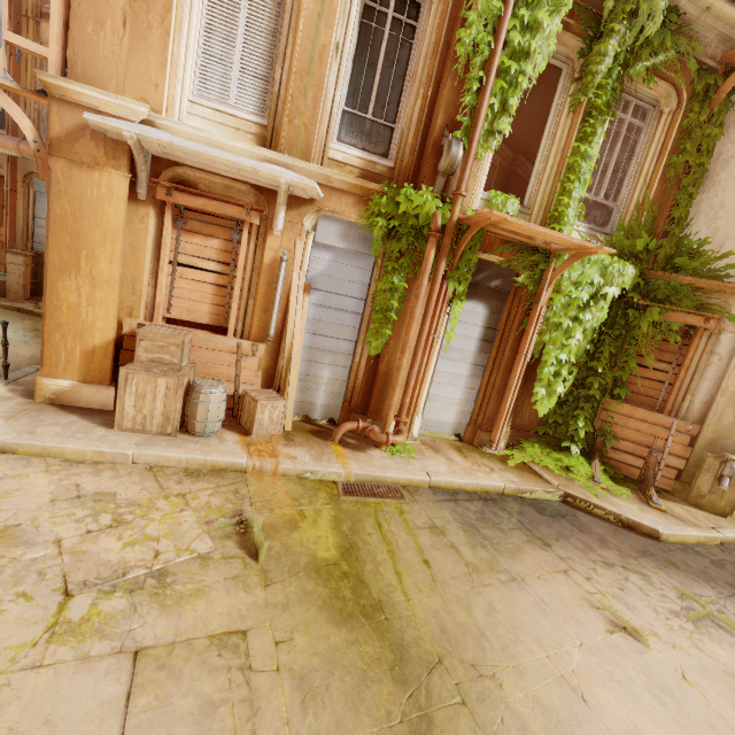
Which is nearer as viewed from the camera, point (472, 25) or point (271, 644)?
point (271, 644)

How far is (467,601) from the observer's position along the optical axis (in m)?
4.00

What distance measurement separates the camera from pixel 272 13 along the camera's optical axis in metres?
5.70

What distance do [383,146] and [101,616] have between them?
751 centimetres

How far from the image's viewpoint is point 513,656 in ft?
11.4

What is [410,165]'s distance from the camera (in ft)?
21.2

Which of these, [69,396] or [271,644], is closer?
[271,644]

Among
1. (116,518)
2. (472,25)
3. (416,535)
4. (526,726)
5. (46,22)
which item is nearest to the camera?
(526,726)

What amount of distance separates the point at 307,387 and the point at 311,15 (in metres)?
6.01

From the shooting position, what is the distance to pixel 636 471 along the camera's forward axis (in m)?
8.31

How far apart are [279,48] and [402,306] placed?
4.52m

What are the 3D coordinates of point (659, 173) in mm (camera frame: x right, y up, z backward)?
(6046, 4003, -7602)

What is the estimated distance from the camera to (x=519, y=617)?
3947 millimetres

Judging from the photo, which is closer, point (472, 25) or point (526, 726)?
point (526, 726)

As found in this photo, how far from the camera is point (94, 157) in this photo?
5.17m

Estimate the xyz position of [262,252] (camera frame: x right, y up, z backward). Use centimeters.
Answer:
(-180, 197, -628)

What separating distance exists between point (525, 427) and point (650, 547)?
11.0 ft

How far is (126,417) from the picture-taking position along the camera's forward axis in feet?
17.8

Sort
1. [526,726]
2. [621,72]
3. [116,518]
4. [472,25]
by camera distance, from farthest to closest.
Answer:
1. [621,72]
2. [472,25]
3. [116,518]
4. [526,726]

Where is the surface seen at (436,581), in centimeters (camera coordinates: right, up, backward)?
(79, -244, -418)

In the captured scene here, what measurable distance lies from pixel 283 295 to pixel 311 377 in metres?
1.69

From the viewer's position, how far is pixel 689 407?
787cm

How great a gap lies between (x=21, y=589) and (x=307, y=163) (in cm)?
617
